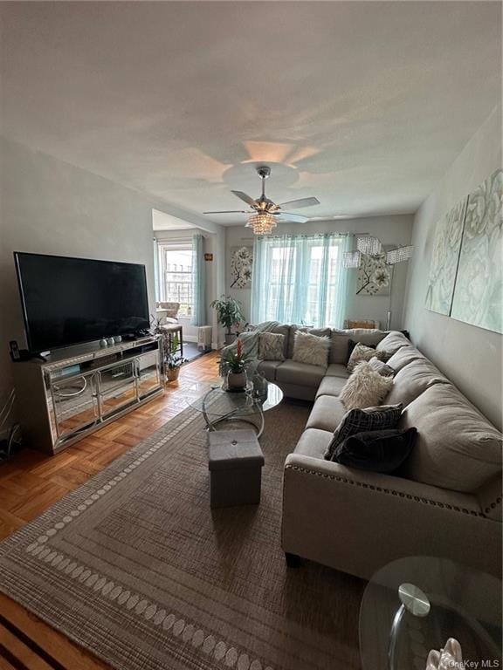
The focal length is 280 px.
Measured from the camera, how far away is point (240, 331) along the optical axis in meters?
5.76

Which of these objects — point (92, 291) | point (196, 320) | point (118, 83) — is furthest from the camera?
point (196, 320)

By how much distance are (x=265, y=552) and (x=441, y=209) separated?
340 centimetres

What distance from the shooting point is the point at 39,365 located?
7.18ft

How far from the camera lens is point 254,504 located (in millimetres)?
1844

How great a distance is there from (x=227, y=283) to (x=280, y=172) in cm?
332

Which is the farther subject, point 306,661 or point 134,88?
point 134,88

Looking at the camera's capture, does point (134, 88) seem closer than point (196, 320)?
Yes

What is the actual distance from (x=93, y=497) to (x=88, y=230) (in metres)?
2.57

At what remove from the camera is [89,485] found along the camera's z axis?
78.7 inches

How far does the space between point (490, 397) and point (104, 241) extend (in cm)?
371

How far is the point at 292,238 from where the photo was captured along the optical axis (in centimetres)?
523

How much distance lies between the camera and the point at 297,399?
3.41m

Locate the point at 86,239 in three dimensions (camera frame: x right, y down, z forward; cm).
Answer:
(-176, -102, 297)

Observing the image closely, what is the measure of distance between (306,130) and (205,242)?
13.4ft

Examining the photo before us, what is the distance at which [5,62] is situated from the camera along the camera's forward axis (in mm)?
1434

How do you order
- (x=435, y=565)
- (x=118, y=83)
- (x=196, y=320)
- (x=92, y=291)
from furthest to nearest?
(x=196, y=320), (x=92, y=291), (x=118, y=83), (x=435, y=565)

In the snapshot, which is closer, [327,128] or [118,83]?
[118,83]

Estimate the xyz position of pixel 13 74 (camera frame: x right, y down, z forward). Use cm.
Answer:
(-130, -142, 152)

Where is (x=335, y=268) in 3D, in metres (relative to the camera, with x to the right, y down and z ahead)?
(1.53, -1.22, 5.07)

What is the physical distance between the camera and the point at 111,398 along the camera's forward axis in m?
2.94

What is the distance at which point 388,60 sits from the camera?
54.8 inches

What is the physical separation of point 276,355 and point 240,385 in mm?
1145
